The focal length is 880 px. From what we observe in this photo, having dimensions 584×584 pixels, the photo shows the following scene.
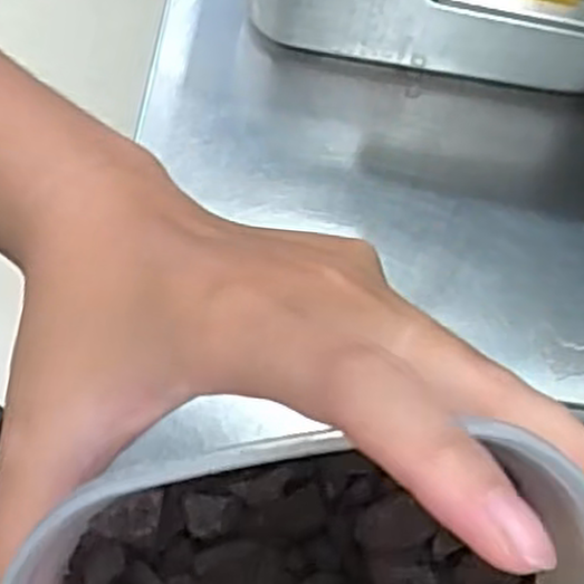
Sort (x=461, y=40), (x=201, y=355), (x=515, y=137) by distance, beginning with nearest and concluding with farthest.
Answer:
(x=201, y=355)
(x=461, y=40)
(x=515, y=137)

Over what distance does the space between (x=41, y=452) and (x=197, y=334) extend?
4.7cm

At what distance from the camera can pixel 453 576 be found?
21.2cm

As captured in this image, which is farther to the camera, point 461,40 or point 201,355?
point 461,40

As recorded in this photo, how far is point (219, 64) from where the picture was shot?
2.345 ft

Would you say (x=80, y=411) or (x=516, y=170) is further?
(x=516, y=170)

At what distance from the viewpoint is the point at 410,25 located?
1.829 ft

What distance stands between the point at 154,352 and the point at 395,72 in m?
0.478

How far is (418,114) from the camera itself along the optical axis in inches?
24.08

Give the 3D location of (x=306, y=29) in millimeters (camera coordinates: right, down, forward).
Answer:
(10, -178, 589)

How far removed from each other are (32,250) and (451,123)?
0.447 metres

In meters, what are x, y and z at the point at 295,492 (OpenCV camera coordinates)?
(0.001, 0.045, 0.198)

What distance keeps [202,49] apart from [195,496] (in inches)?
22.33

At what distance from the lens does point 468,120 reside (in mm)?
614

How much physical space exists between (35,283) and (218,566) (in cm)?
7.9

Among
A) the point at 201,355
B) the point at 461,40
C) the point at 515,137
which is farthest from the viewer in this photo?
the point at 515,137

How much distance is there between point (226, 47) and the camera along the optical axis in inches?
27.72

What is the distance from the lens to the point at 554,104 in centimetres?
62.4

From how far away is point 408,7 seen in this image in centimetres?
53.5

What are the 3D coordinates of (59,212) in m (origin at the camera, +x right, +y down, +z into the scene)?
(-0.059, -0.020, 0.223)

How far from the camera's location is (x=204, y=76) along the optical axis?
72.4 centimetres

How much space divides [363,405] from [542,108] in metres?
0.525

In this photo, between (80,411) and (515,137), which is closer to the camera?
(80,411)
